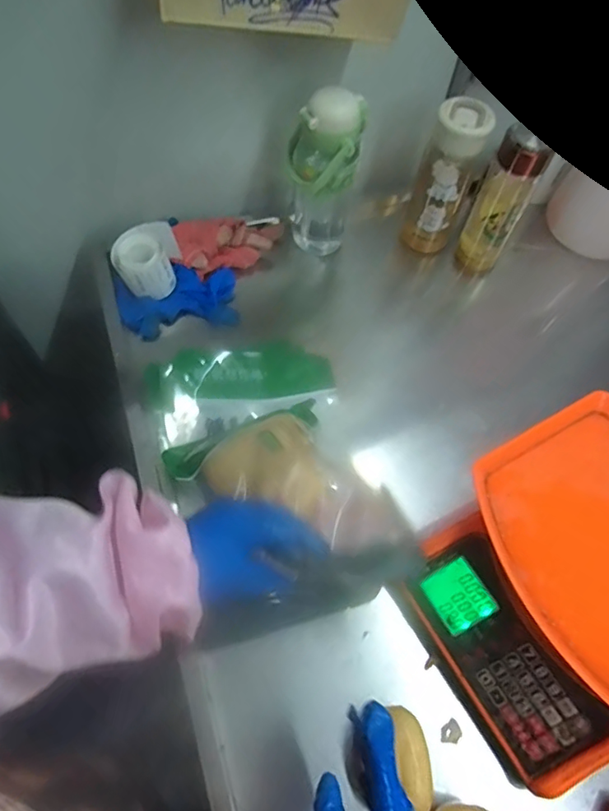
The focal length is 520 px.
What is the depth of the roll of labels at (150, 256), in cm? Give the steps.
Endpoints: (156, 221), (156, 300)
Real span ≈ 10.5 cm
Apparent span = 300 - 221 = 79 px
Depth = focal length · real span / apparent span = 520 · 10.5 / 79 = 69.1 cm
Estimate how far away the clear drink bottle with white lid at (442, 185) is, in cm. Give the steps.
Endpoints: (474, 98), (412, 251)
Real span ≈ 23.1 cm
Apparent span = √((474 - 412)² + (251 - 98)²) = 165 px
Depth = focal length · real span / apparent span = 520 · 23.1 / 165 = 72.8 cm
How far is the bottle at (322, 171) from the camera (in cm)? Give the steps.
Endpoints: (336, 86), (305, 250)
Real span ≈ 22.9 cm
Apparent span = √((336 - 305)² + (250 - 86)²) = 167 px
Depth = focal length · real span / apparent span = 520 · 22.9 / 167 = 71.3 cm
